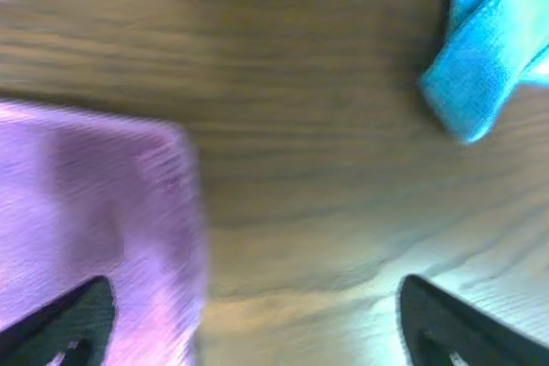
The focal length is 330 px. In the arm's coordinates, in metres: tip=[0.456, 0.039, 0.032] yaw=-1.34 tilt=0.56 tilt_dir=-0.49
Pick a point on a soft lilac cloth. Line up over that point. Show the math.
Soft lilac cloth: at (65, 202)
Where the gripper would land: (211, 264)
Gap right in the picture ~ -0.052 m
Gap up in the picture ~ 0.027 m
Picture right, in the arm's axes = (cos(yaw), sin(yaw)) = (cos(-1.34), sin(-1.34)) = (0.229, -0.973)
Picture up, in the arm's axes = (-sin(yaw), cos(yaw)) = (0.973, 0.229)
Move = gap right * picture right + gap up * picture up = -0.052 * (0.229, -0.973) + 0.027 * (0.973, 0.229) = (0.014, 0.057) m
Goal = tip + move = (0.456, 0.039) + (0.014, 0.057) = (0.470, 0.096) m
Distance to move = sqrt(0.014**2 + 0.057**2) = 0.059 m
Lined up before the move (within 0.02 m)? 0.059 >= 0.02, so no
